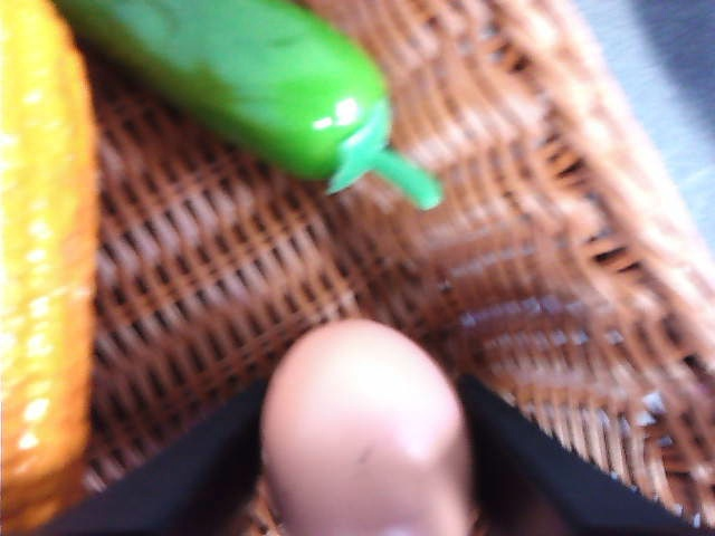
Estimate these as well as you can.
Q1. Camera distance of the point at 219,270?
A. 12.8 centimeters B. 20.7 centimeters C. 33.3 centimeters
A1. A. 12.8 centimeters

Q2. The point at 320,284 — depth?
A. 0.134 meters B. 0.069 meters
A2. A. 0.134 meters

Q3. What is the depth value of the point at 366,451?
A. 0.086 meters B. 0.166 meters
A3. A. 0.086 meters

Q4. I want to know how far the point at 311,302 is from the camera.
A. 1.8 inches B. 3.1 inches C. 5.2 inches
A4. C. 5.2 inches

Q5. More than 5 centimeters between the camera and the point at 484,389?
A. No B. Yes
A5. B. Yes

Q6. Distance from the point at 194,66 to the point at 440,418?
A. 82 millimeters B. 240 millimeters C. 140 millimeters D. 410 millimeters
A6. A. 82 millimeters

